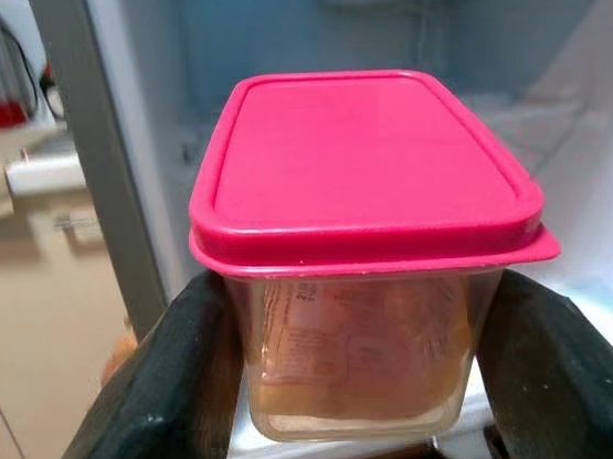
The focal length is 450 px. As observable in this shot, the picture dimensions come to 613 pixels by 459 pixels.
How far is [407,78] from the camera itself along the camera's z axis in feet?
0.45

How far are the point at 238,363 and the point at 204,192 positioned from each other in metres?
0.04

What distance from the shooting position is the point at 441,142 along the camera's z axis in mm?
99

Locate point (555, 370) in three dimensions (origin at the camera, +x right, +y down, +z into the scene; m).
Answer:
(0.037, 0.021, 0.064)

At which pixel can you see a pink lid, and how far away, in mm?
[366, 180], 84 mm

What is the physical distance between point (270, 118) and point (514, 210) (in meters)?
0.07

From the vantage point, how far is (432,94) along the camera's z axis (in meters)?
0.13

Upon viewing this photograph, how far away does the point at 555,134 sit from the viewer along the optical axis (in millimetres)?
427

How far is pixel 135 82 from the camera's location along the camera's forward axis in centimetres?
21.9

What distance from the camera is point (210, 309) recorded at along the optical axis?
7.8 cm

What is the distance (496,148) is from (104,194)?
7.81 inches

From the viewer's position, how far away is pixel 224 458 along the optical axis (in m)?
0.09

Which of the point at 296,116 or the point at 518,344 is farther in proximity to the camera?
the point at 296,116

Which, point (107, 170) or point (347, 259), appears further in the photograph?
point (107, 170)

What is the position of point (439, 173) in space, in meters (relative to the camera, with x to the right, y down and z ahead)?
(0.026, -0.011, 0.086)

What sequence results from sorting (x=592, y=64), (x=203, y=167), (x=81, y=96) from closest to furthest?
(x=203, y=167) < (x=81, y=96) < (x=592, y=64)

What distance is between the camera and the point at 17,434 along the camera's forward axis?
0.78 metres

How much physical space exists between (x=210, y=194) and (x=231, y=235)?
13 millimetres
